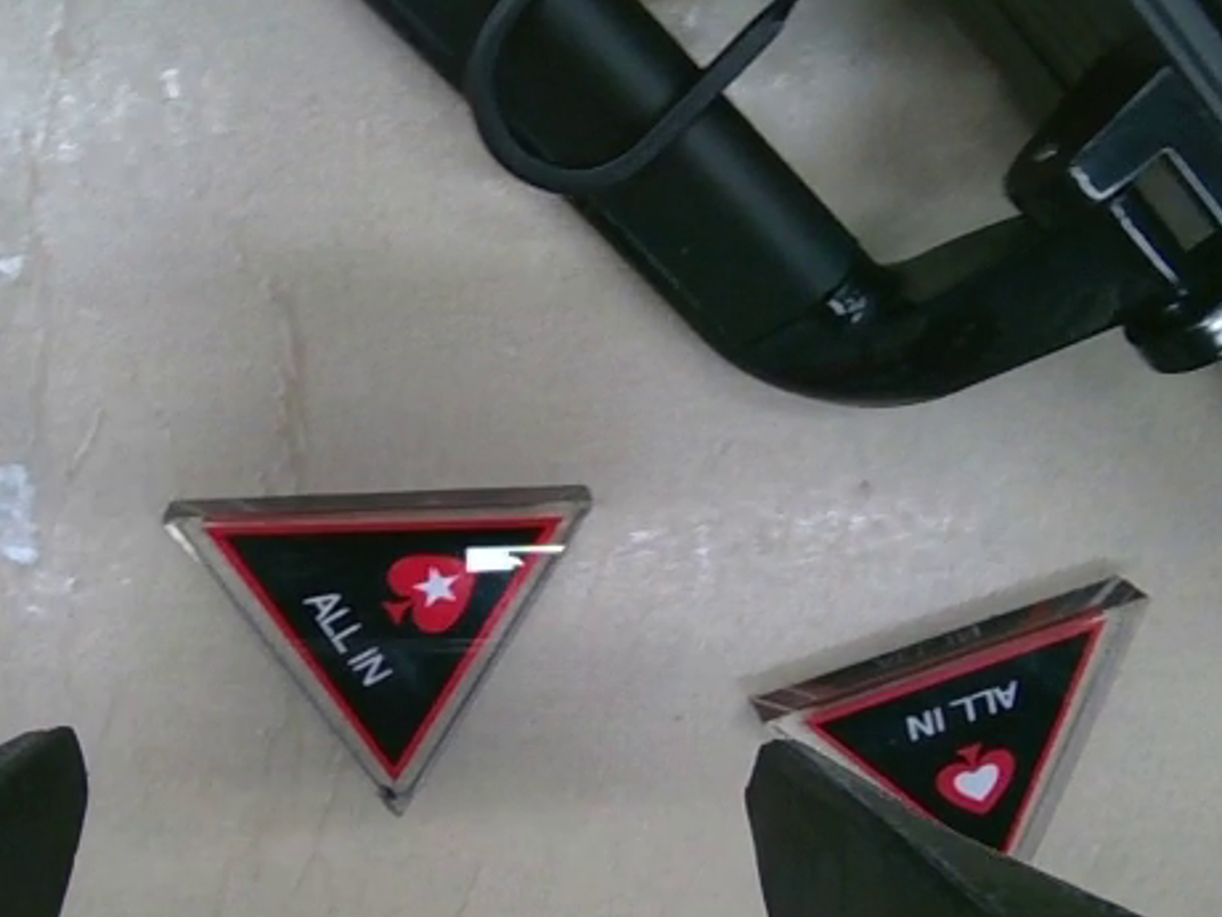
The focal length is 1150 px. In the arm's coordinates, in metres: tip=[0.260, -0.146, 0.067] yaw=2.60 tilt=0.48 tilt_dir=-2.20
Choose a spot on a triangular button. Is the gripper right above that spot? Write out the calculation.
Triangular button: pixel (383, 584)
Spot straight below the gripper: (414, 605)
Offset right in the picture ≈ -0.005 m
Offset up in the picture ≈ 0.004 m
Picture right, in the arm's axes = (cos(yaw), sin(yaw)) = (cos(2.60), sin(2.60)) = (-0.857, 0.516)
Picture up, in the arm's axes = (-sin(yaw), cos(yaw)) = (-0.516, -0.857)
Move = offset right * picture right + offset up * picture up = -0.005 * (-0.857, 0.516) + 0.004 * (-0.516, -0.857) = (0.002, -0.006) m
Target = tip + move = (0.260, -0.146) + (0.002, -0.006) = (0.262, -0.152) m
Distance to move = sqrt(0.002^2 + (-0.006)^2) = 0.006 m
Lined up (within 0.02 m)? 0.006 < 0.02, so yes
